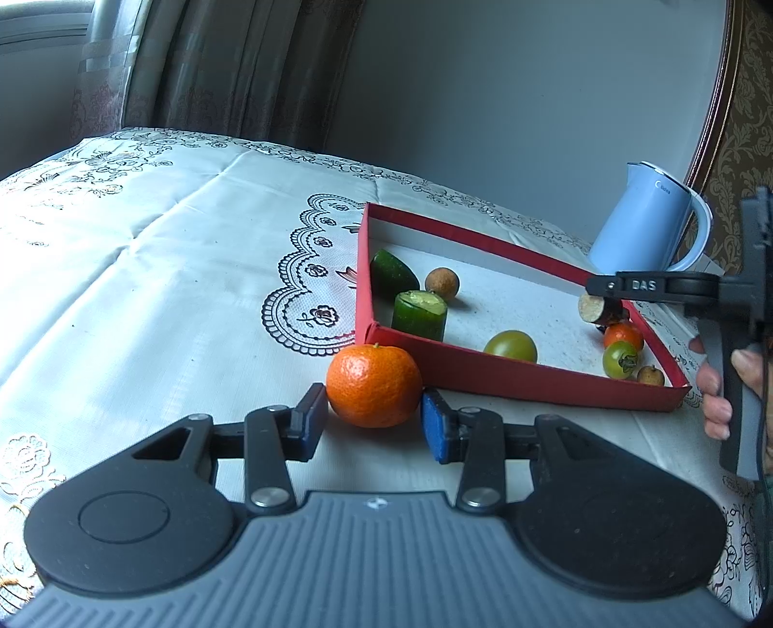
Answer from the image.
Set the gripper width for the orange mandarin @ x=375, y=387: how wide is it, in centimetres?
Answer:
4.0 centimetres.
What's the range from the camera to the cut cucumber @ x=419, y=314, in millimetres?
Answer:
200 millimetres.
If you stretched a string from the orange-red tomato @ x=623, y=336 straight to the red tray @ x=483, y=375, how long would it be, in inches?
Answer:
7.8 inches.
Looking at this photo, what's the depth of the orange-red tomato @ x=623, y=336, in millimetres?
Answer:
282 millimetres.
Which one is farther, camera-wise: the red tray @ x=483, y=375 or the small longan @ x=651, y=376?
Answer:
The small longan.
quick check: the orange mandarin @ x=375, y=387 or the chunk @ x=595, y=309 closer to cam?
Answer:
The orange mandarin.
